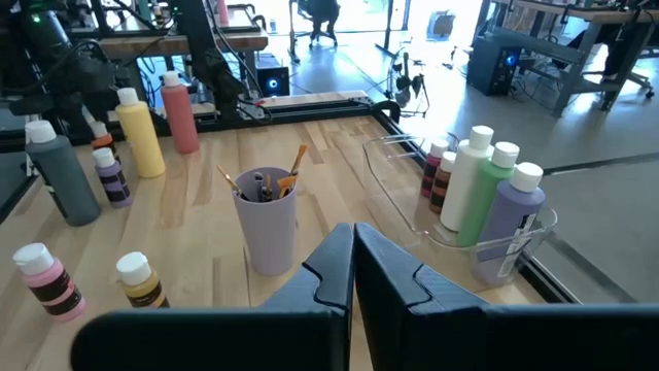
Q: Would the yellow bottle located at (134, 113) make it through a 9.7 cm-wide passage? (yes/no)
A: yes
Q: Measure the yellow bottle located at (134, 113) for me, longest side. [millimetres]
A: That's around 161 mm.
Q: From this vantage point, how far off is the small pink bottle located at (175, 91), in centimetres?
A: About 63.5 cm.
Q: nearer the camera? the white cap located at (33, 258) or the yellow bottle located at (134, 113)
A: The white cap is closer to the camera.
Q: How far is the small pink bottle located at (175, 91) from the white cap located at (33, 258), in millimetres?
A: Straight line: 391 mm.
